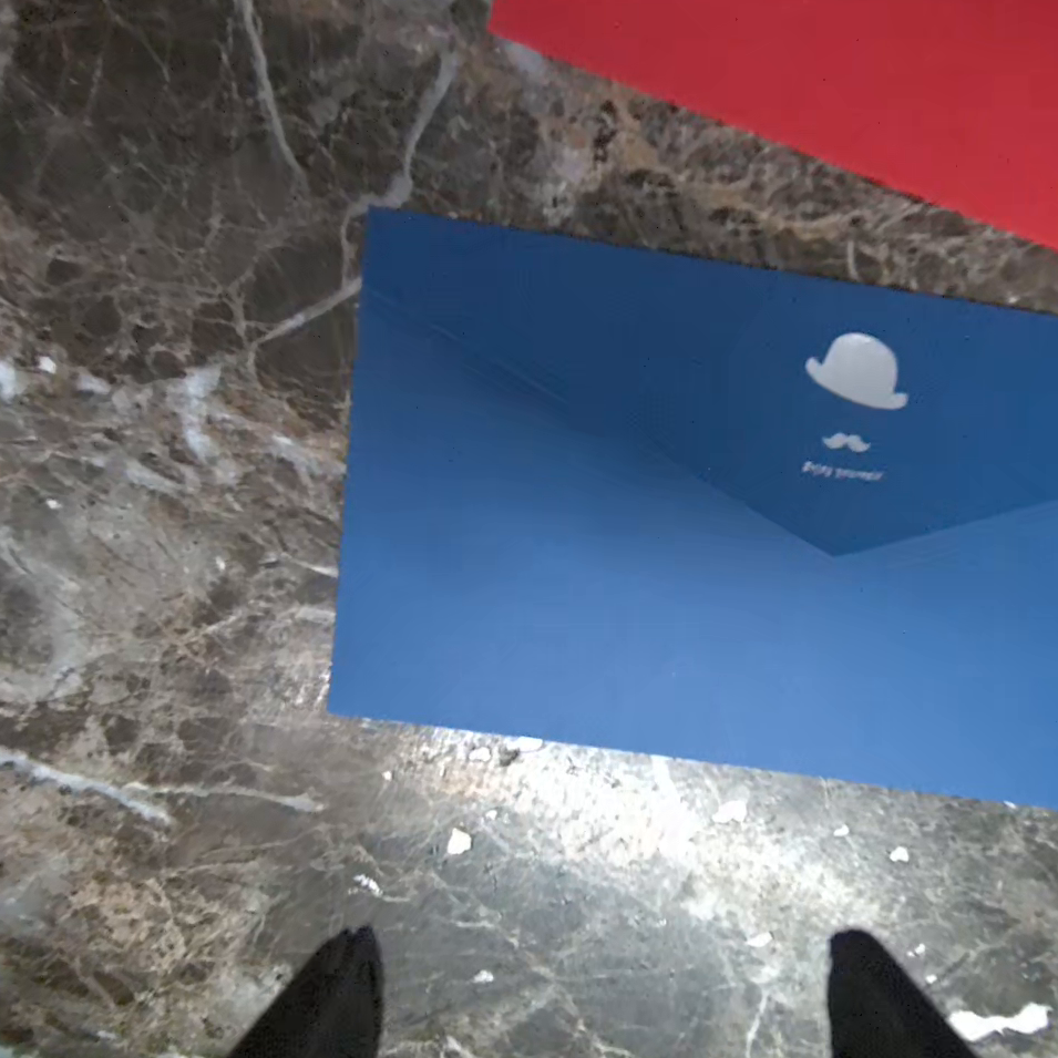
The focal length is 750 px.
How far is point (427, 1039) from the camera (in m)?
0.20
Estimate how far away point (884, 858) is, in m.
0.19
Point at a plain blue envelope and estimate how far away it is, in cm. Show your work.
Position in the image: (748, 517)
Endpoints: (783, 770), (848, 284)
Span in the image = sqrt((848 - 783)^2 + (770 - 284)^2) = 490 px
True span: about 10.9 cm
Distance = focal length * true span / span in the image = 750 * 10.9 / 490 = 16.7 cm
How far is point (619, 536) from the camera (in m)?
0.18
